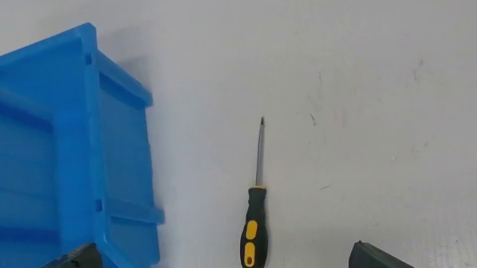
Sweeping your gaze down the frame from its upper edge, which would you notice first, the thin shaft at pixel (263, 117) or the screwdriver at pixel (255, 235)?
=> The thin shaft
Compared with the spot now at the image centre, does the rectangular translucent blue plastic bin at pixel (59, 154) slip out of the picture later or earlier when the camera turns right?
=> Earlier
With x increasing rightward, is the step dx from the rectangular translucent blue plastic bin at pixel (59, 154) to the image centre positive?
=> Yes
